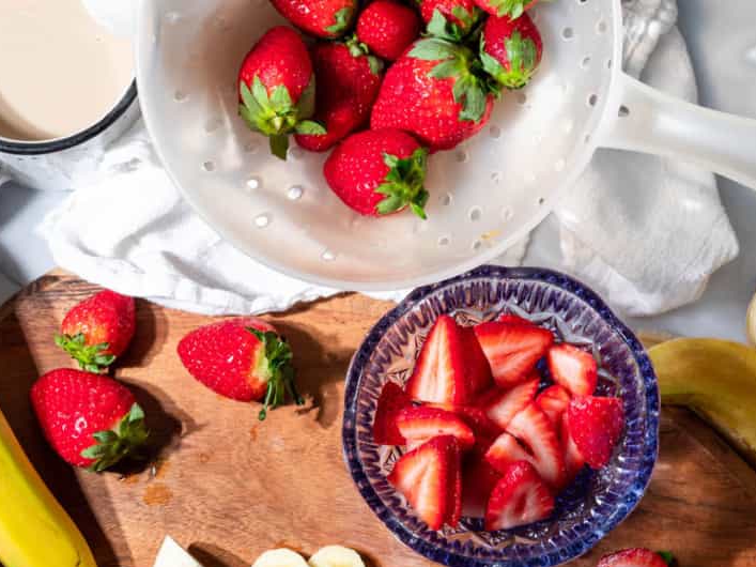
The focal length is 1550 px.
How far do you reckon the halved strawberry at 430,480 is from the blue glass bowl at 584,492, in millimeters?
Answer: About 74 mm.
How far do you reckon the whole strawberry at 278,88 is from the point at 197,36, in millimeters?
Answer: About 43 mm.
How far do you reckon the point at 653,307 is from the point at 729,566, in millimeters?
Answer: About 121 mm.
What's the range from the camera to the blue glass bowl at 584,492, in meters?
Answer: About 0.647 m.
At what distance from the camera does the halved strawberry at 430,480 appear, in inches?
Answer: About 24.1 in.
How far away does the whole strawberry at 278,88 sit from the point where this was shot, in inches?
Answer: About 22.7 in.
